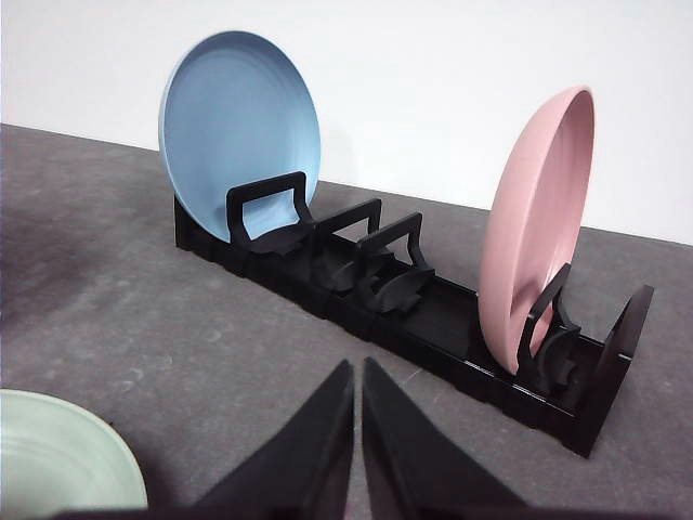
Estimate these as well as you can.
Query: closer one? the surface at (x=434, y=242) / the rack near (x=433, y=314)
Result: The rack near (x=433, y=314)
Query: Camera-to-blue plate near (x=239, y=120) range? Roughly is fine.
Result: 19 inches
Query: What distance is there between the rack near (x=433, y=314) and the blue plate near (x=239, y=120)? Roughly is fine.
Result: 11 inches
